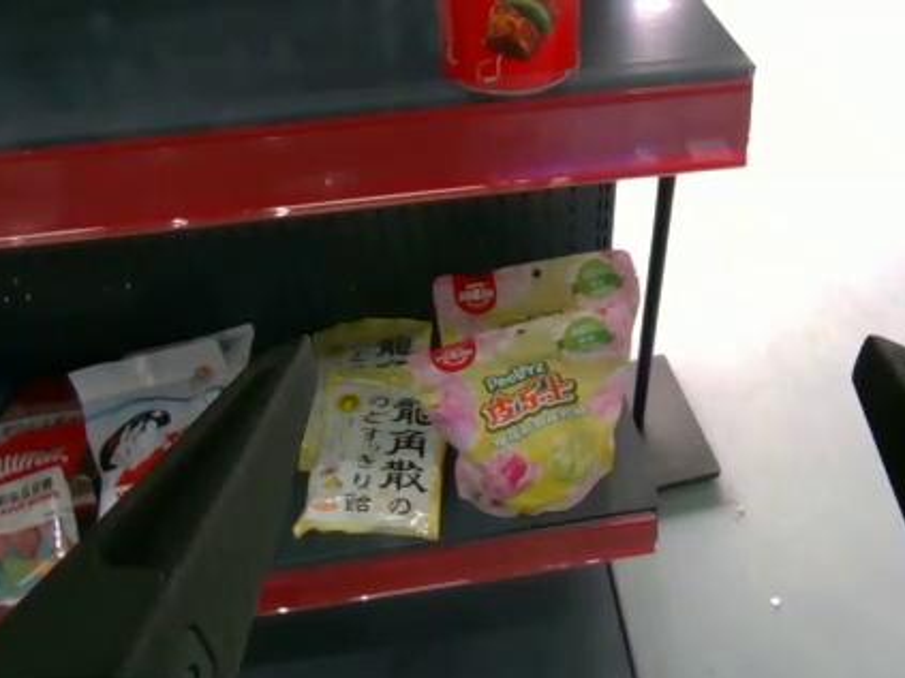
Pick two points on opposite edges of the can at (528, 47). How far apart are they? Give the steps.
Real size ≈ 5.9 cm
Endpoints: (446, 47), (578, 47)
Apparent size = 578 - 446 = 132 px
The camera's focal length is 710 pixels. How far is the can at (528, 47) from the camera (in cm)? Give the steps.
Depth = focal length · real size / apparent size = 710 · 5.9 / 132 = 31.7 cm
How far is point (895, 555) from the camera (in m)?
1.250
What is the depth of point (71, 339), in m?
0.775
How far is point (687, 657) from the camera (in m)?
1.142
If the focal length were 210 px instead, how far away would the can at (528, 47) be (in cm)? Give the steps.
Depth = focal length · real size / apparent size = 210 · 5.9 / 132 = 9.4 cm
